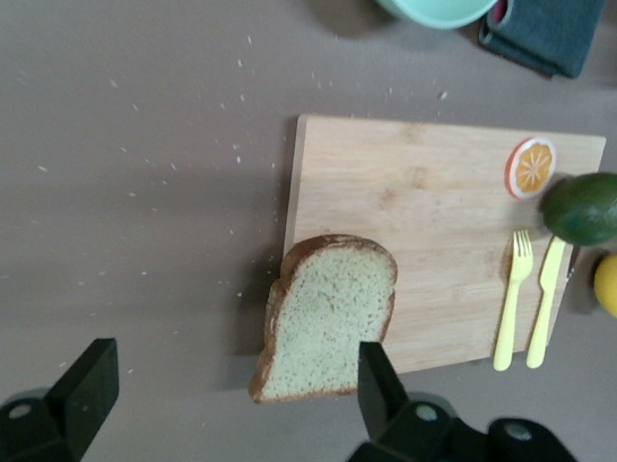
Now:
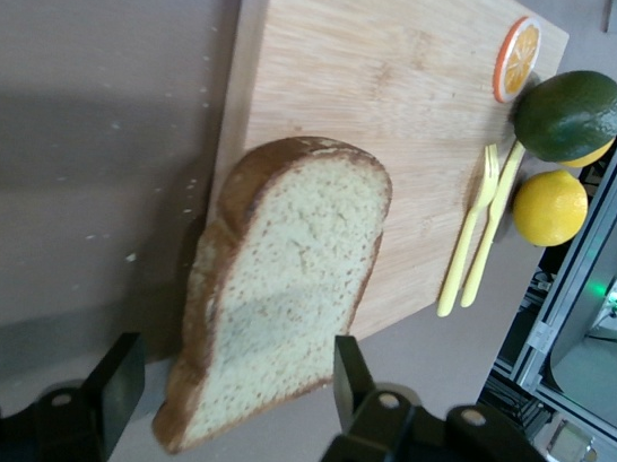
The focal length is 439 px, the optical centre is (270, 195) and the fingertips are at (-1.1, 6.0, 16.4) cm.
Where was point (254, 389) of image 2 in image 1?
[306, 378]
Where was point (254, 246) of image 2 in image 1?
[296, 293]
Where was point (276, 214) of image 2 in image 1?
[307, 276]
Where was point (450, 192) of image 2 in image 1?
[480, 267]
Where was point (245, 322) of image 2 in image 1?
[294, 334]
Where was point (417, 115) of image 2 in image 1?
[426, 216]
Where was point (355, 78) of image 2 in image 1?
[365, 200]
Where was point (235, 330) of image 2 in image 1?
[288, 338]
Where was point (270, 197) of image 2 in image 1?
[302, 268]
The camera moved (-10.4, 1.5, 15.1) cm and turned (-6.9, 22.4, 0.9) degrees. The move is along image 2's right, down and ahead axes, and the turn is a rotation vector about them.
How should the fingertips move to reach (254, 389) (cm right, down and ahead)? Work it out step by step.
Match in image 1: (306, 378)
Lens distortion: small
Without the rotation = (306, 378) rotated by (6.9, -22.4, -0.9) degrees = (134, 325)
Disparity in x = 134 − 254 = -120 px
Pixels from centre = 134 − 270 = -136 px
Depth = (focal length × move right − pixels from centre × move ahead) / disparity = (439 × (-10.4) − (-136) × 15.1) / (-120) = (-4565.6 − (-2053.6)) / (-120) = -2512 / (-120) = 20.9 cm
Right of the camera = (x − centre x) × depth / focal length = (254 − 270) × 20.9 / 439 = -0.8 cm
Down from the camera = (y − centre y) × depth / focal length = (389 − 195) × 20.9 / 439 = 9.2 cm
Offset = (right, down, depth) − fingertips = (-0.8, 9.2, 20.9) − (-1.1, 6.0, 16.4) = (0.3, 3.2, 4.5) cm
Would the fingertips close on that exact spot? no
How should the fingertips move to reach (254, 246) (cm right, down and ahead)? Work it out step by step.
Match in image 1: (296, 293)
Lens distortion: small
Without the rotation = (296, 293) rotated by (6.9, -22.4, -0.9) degrees = (121, 243)
Disparity in x = 121 − 254 = -133 px
Pixels from centre = 121 − 270 = -149 px
Depth = (focal length × move right − pixels from centre × move ahead) / disparity = (439 × (-10.4) − (-149) × 15.1) / (-133) = (-4565.6 − (-2249.9)) / (-133) = -2315.7 / (-133) = 17.4 cm
Right of the camera = (x − centre x) × depth / focal length = (254 − 270) × 17.4 / 439 = -0.6 cm
Down from the camera = (y − centre y) × depth / focal length = (246 − 195) × 17.4 / 439 = 2.0 cm
Offset = (right, down, depth) − fingertips = (-0.6, 2.0, 17.4) − (-1.1, 6.0, 16.4) = (0.5, -4.0, 1.0) cm
Would the fingertips close on that exact spot? no
